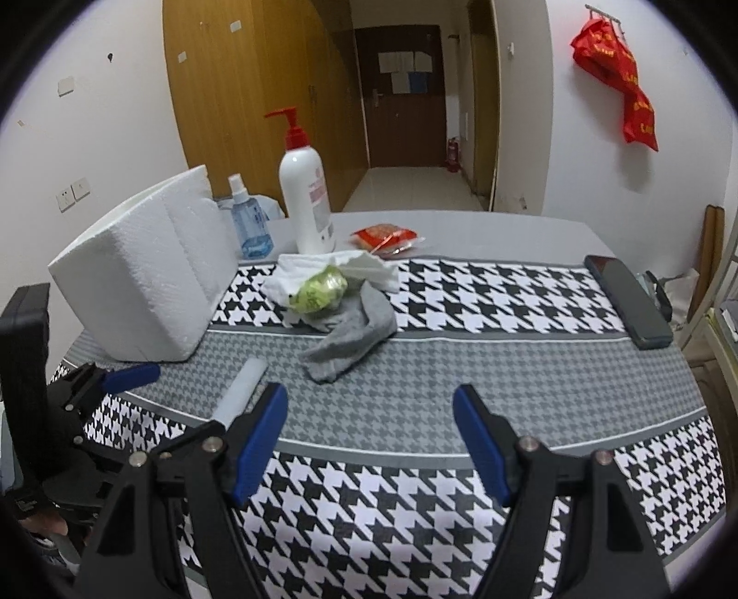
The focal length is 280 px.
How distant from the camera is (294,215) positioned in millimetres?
304

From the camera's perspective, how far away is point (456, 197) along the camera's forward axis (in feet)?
7.956

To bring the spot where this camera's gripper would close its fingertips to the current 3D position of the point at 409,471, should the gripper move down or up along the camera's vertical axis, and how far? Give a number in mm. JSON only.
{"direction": "down", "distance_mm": 65}

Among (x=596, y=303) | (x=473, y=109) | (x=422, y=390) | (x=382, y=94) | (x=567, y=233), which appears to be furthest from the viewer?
(x=382, y=94)

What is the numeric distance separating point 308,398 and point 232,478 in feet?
0.492

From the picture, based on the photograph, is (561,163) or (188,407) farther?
(561,163)

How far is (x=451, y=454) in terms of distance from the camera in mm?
166

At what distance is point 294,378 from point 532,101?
1.501 m

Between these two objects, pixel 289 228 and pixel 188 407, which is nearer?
pixel 188 407

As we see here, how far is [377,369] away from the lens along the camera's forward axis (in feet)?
0.739

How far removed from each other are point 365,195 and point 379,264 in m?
2.621

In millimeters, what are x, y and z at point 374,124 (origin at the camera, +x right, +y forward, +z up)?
(58, 3023, 2419)

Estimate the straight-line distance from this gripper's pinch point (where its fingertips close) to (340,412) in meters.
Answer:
0.082

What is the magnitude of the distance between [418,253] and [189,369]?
296mm

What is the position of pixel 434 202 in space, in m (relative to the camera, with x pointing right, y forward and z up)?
(0.582, 2.371, 0.999)

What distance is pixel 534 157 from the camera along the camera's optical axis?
1.033m

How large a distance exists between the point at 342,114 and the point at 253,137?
1455 millimetres

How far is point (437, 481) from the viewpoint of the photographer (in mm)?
153

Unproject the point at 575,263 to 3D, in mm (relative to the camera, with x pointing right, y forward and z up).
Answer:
(281, 307, 68)

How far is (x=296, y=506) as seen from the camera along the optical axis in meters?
0.147

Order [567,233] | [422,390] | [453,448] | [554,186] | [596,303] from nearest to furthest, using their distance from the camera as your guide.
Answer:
[453,448], [422,390], [596,303], [567,233], [554,186]

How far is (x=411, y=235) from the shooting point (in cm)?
33.9

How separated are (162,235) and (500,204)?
6.434 ft

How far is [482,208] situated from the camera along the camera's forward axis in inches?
87.54

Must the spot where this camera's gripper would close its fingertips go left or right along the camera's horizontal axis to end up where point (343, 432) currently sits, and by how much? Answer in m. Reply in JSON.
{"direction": "left", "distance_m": 0.019}

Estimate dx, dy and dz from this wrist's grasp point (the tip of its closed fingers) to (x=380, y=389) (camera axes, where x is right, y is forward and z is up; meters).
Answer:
(0.007, 0.082, -0.022)
